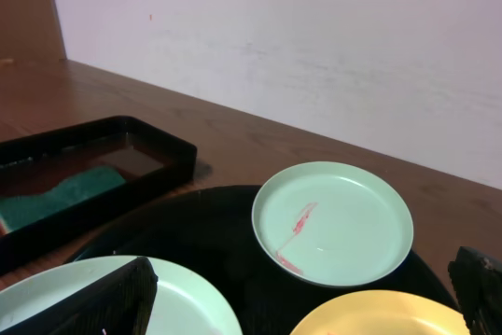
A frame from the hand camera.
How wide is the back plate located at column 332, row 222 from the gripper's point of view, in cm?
18.5 centimeters
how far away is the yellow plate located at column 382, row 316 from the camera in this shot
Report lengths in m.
0.271 meters
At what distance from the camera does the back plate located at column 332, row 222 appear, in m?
0.364 meters
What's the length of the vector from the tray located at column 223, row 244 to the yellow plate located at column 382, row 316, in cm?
17.4 centimeters
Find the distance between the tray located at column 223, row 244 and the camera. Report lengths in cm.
32.8 centimeters
